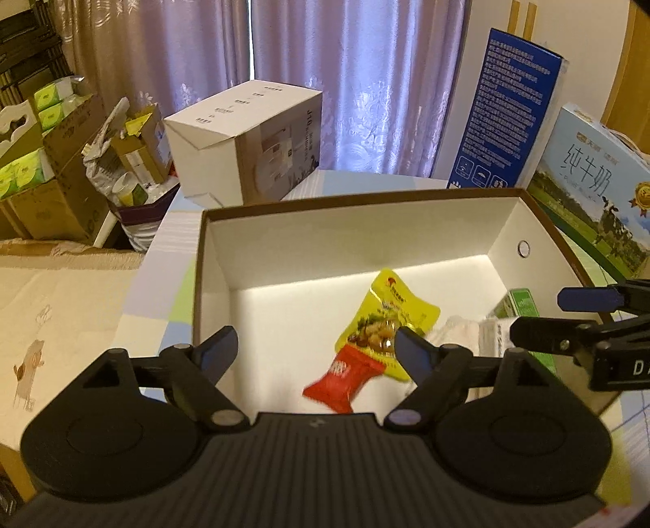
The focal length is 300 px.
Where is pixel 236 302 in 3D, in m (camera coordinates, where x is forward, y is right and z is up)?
(0.312, -0.086, -0.047)

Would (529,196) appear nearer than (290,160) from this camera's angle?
Yes

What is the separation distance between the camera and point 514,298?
25.9 cm

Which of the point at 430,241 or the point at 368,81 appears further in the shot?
the point at 368,81

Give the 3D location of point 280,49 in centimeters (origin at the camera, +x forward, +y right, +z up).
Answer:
(101.4, -14.9, 84.4)

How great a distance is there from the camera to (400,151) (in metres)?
1.321

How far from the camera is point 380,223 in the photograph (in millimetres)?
281

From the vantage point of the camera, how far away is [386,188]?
0.455 metres

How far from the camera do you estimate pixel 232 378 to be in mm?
253

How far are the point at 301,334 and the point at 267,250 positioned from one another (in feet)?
0.292

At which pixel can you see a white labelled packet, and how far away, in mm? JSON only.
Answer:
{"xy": [467, 337], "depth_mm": 239}

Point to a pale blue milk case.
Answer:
[593, 187]

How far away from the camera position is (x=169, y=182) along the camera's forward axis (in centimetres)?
81.5

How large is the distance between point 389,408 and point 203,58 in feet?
4.431

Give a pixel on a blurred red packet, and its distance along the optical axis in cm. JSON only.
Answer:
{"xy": [345, 378], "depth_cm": 24.5}

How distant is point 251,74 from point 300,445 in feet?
4.234

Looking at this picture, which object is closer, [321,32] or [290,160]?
[290,160]

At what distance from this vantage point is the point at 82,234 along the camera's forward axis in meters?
0.742

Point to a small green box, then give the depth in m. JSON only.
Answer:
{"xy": [518, 303], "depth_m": 0.255}

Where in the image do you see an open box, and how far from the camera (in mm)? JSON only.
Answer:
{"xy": [366, 203], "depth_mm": 261}

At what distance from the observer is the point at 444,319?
30.8 centimetres

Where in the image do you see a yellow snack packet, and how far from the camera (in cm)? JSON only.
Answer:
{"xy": [390, 313], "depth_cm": 29.7}

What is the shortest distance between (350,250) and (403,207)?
6.9 cm
